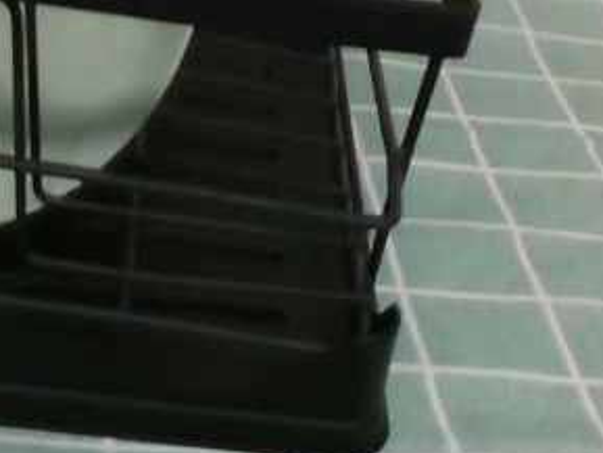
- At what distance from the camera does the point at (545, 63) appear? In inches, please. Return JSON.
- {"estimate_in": 23.1}
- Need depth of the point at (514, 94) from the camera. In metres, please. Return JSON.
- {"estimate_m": 0.558}
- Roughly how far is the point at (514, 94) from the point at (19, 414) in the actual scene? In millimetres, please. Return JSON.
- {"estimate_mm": 291}
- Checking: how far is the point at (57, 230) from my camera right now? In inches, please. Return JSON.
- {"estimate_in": 15.6}
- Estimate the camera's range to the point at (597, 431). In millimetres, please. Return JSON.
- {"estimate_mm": 396}
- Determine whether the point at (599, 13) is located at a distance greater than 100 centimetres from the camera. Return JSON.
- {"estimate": false}
